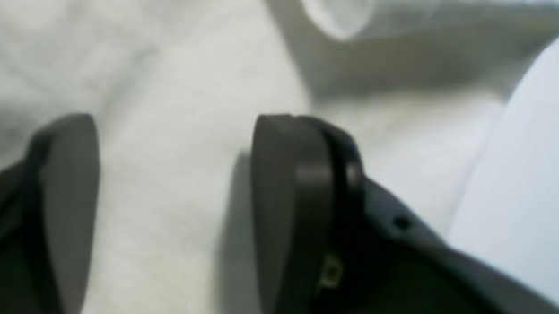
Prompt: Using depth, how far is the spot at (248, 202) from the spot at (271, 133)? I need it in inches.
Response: The real-world distance between the spot at (248, 202) and the spot at (271, 133) is approximately 1.3 inches.

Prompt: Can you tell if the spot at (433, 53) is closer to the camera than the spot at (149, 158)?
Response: no

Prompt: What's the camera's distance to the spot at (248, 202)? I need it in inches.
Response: The spot at (248, 202) has a depth from the camera of 5.0 inches.

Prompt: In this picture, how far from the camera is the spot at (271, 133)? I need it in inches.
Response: From the viewpoint of this photo, the spot at (271, 133) is 3.9 inches away.

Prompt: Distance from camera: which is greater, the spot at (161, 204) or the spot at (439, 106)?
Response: Of the spot at (161, 204) and the spot at (439, 106), the more remote from the camera is the spot at (439, 106).

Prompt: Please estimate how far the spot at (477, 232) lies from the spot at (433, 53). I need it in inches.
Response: The distance of the spot at (477, 232) from the spot at (433, 53) is about 2.2 inches.

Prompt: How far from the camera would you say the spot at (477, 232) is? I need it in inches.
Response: The spot at (477, 232) lies at roughly 6.4 inches from the camera.

